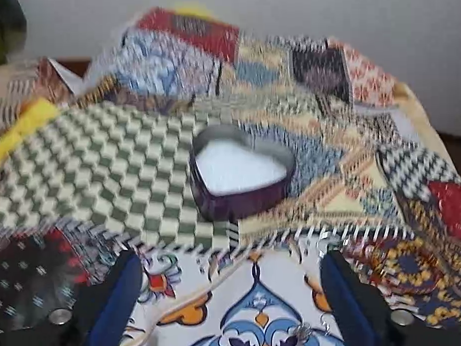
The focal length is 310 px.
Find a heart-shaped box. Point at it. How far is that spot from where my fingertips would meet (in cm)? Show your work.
Where the fingertips would meet: at (231, 257), depth ~ 13.1 cm
Heart-shaped box: at (240, 205), depth ~ 25.8 cm
Ahead = object depth - fingertip depth = 25.8 - 13.1 = 12.7 cm
Right of the fingertips ~ 0.8 cm
Down from the fingertips ~ -1.1 cm
Straight-line distance = sqrt(ahead**2 + right**2 + down**2) = sqrt(12.7**2 + 0.8**2 + (-1.1)**2) = 12.8 cm
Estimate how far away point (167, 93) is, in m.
0.49
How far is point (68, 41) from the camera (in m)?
1.31
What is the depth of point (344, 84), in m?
0.68
